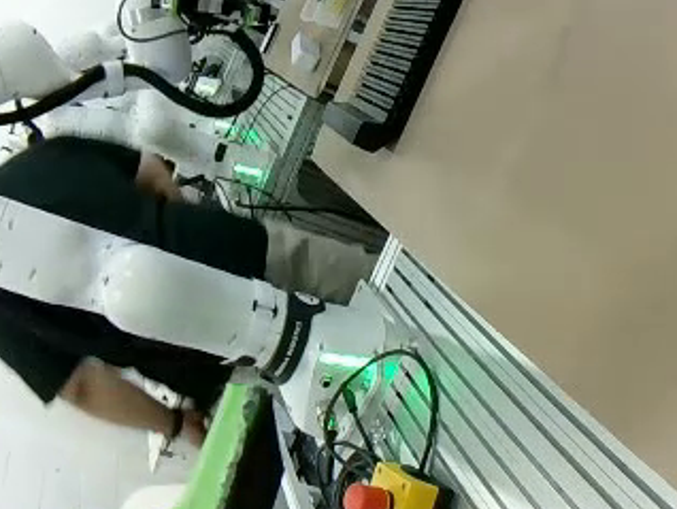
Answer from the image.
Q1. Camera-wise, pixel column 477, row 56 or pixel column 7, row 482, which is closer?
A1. Going with pixel column 477, row 56.

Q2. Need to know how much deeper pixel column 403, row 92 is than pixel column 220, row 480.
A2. Just about 729 millimetres.

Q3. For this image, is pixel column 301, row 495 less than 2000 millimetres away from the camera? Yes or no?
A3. Yes.

